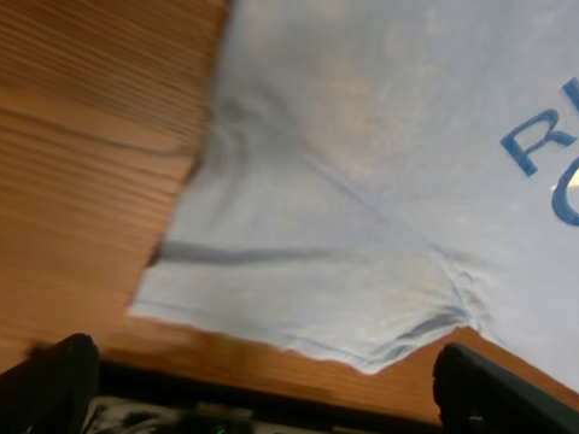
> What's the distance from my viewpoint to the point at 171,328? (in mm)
274 mm
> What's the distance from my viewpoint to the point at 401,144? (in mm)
195 mm
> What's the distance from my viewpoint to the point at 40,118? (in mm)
172 mm
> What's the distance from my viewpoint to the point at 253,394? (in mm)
338 mm
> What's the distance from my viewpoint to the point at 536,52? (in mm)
171 mm
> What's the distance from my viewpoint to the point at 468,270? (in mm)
255 mm
